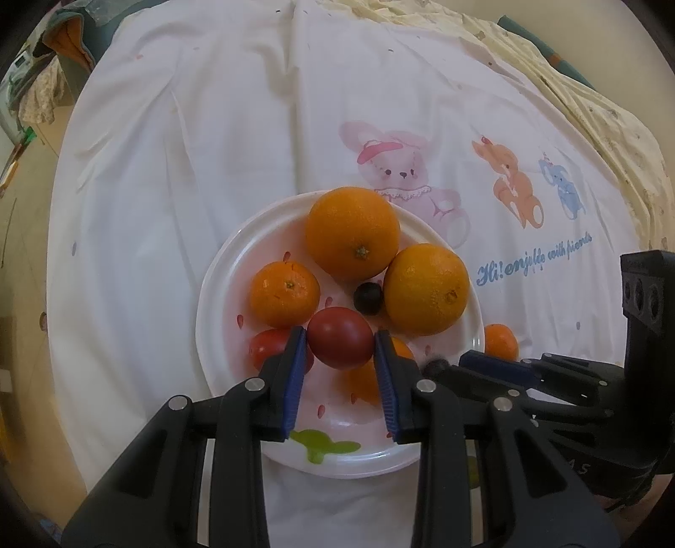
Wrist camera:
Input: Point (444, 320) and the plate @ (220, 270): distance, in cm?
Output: ~14.5 centimeters
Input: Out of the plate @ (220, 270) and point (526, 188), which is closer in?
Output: The plate @ (220, 270)
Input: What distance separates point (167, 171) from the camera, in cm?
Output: ~16.8 centimeters
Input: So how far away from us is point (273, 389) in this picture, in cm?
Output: ~7.7 centimeters
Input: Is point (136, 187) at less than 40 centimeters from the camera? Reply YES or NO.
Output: YES
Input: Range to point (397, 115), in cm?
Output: ~25.9 centimeters
